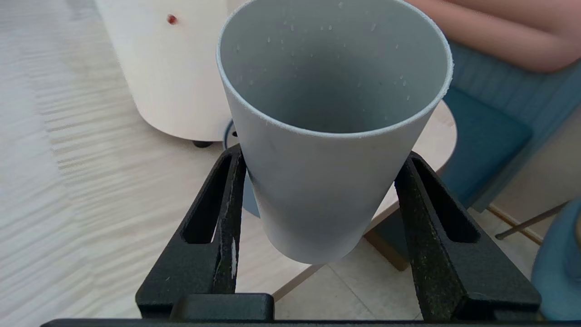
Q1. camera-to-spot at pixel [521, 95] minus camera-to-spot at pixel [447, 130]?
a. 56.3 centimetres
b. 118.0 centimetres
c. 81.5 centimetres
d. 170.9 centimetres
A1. a

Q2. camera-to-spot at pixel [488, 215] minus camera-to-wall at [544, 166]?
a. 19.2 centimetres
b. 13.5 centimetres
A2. a

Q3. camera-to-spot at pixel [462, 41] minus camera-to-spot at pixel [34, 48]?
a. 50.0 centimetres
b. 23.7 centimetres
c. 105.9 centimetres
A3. a

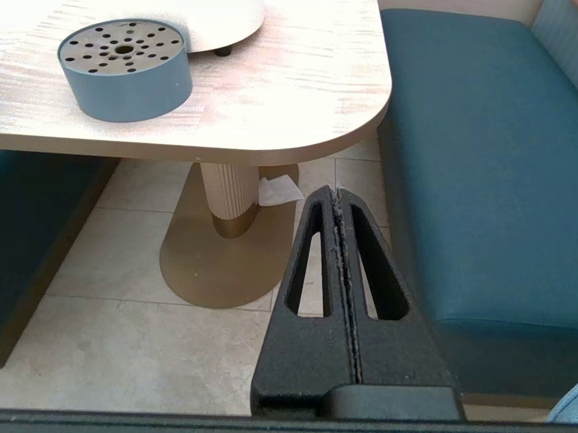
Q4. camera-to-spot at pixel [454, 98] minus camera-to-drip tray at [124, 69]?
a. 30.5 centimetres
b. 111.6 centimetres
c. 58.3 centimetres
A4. c

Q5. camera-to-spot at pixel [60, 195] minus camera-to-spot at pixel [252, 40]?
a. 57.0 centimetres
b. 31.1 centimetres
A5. a

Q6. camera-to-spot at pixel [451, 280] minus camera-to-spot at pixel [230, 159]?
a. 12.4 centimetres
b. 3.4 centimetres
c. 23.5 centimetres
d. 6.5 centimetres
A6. c

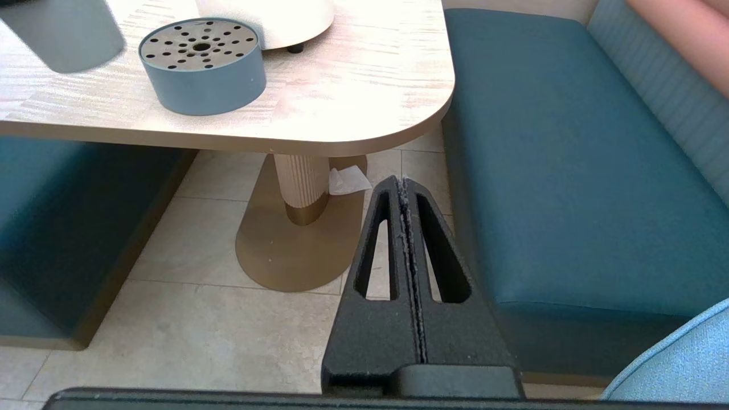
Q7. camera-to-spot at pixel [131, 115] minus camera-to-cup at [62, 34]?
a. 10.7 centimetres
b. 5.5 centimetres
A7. a

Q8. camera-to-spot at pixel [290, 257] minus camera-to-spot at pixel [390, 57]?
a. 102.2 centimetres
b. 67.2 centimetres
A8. b

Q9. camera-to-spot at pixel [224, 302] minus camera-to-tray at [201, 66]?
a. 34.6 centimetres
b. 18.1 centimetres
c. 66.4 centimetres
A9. c

